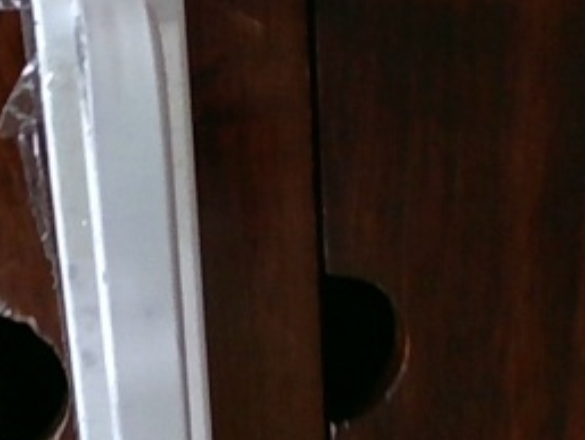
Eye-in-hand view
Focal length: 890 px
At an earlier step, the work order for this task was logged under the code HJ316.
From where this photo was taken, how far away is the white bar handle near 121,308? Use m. 0.179 meters
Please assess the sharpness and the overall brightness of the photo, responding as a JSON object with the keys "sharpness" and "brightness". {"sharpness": "slightly blurry", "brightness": "dim overall"}
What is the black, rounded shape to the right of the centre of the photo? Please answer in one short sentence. It is a rounded cut-out in a dark brown wooden panel.
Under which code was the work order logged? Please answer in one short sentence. The work order was logged under the code HJ316.
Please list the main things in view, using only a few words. Dark wooden panels, pale bar, clear plastic film, dark holes
